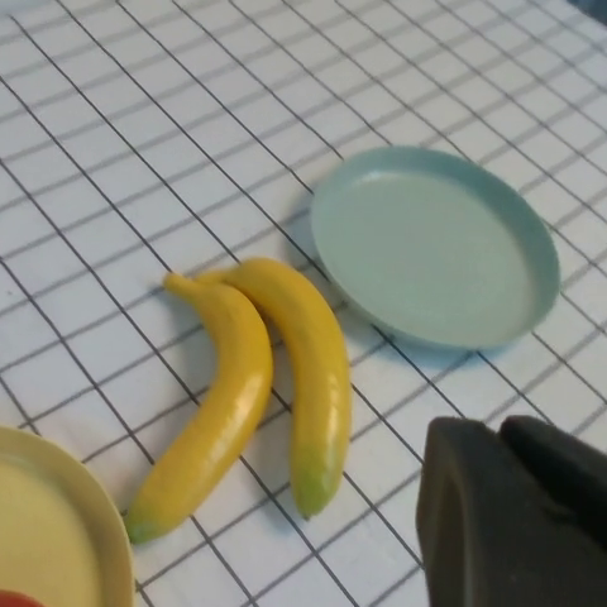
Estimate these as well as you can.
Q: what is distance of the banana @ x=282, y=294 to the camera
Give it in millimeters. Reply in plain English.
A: The banana @ x=282, y=294 is at a depth of 476 millimeters.
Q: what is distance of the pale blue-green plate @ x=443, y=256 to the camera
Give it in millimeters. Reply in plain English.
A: The pale blue-green plate @ x=443, y=256 is at a depth of 548 millimeters.
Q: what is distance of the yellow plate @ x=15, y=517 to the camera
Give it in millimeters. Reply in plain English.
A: The yellow plate @ x=15, y=517 is at a depth of 432 millimeters.
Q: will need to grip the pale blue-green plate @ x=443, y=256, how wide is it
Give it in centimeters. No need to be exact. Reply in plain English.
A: Edge to edge, the pale blue-green plate @ x=443, y=256 spans 18 centimeters.
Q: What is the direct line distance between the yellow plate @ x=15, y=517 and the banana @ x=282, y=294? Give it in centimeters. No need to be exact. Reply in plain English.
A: The vector from the yellow plate @ x=15, y=517 to the banana @ x=282, y=294 has a length of 21 centimeters.
